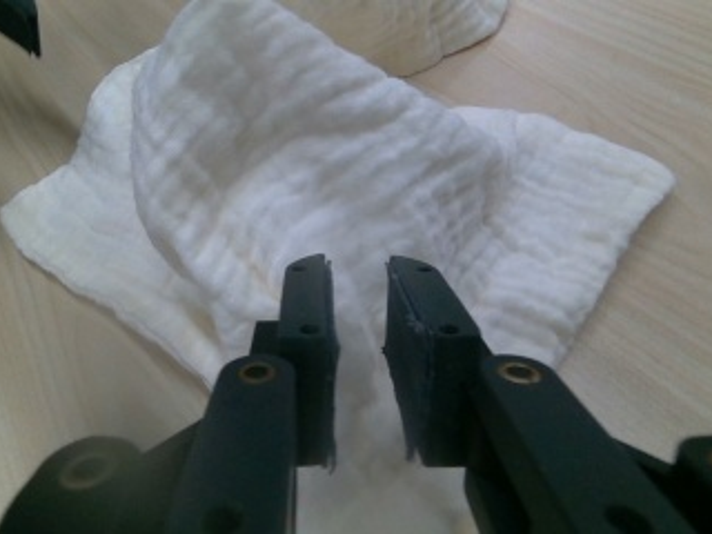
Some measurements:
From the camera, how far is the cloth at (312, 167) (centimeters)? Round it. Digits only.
13
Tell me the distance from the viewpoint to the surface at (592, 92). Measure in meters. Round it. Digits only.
0.19
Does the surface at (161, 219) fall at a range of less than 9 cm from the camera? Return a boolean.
false
